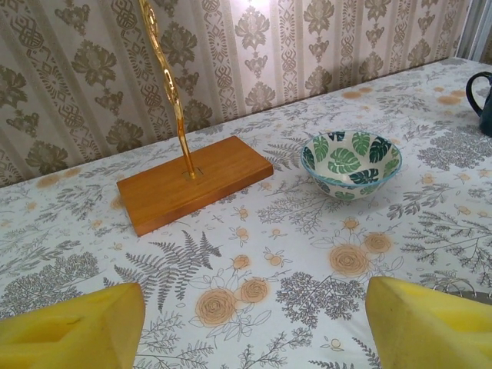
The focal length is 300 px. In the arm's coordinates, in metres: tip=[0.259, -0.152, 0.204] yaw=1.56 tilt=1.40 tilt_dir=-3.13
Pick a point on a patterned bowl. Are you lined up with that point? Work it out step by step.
Patterned bowl: pixel (350, 164)
Spot straight below the gripper: below the image
Offset right in the image ≈ 0.126 m
Offset up in the image ≈ 0.306 m
Image right, in the arm's axes = (cos(yaw), sin(yaw)) = (cos(1.56), sin(1.56)) = (0.011, 1.000)
Image up, in the arm's axes = (-sin(yaw), cos(yaw)) = (-1.000, 0.011)
Move = offset right × image right + offset up × image up = 0.126 × (0.011, 1.000) + 0.306 × (-1.000, 0.011) = (-0.305, 0.129) m
Goal = tip + move = (0.259, -0.152) + (-0.305, 0.129) = (-0.046, -0.023) m
Distance to move = √((-0.305)² + 0.129²) = 0.331 m
Lined up (within 0.02 m)? 0.331 ≥ 0.02, so no
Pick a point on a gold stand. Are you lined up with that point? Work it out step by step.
Gold stand: pixel (163, 194)
Spot straight below the gripper: below the image
Offset right in the image ≈ -0.142 m
Offset up in the image ≈ 0.279 m
Image right, in the arm's axes = (cos(yaw), sin(yaw)) = (cos(1.56), sin(1.56)) = (0.011, 1.000)
Image up, in the arm's axes = (-sin(yaw), cos(yaw)) = (-1.000, 0.011)
Move = offset right × image right + offset up × image up = -0.142 × (0.011, 1.000) + 0.279 × (-1.000, 0.011) = (-0.281, -0.139) m
Goal = tip + move = (0.259, -0.152) + (-0.281, -0.139) = (-0.022, -0.291) m
Distance to move = √((-0.281)² + (-0.139)²) = 0.313 m
Lined up (within 0.02 m)? 0.313 ≥ 0.02, so no
